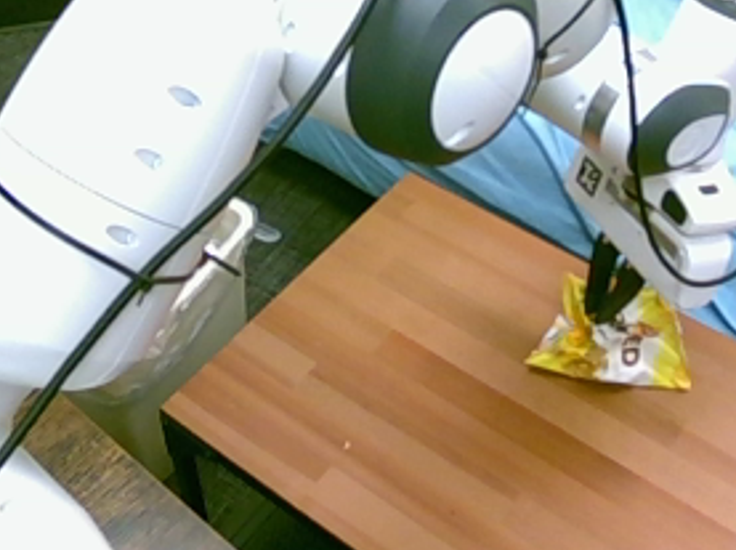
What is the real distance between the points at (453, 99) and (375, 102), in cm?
3.4
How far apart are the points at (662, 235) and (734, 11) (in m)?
0.208
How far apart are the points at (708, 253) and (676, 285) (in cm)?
4.5
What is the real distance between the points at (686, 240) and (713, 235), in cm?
2.5
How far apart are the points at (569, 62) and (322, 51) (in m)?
0.224
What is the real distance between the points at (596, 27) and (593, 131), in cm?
21.6
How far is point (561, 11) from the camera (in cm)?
57.9
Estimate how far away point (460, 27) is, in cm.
44.7
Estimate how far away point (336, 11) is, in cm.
47.0
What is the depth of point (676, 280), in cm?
91.6
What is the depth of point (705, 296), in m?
0.910
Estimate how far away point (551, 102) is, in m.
0.848
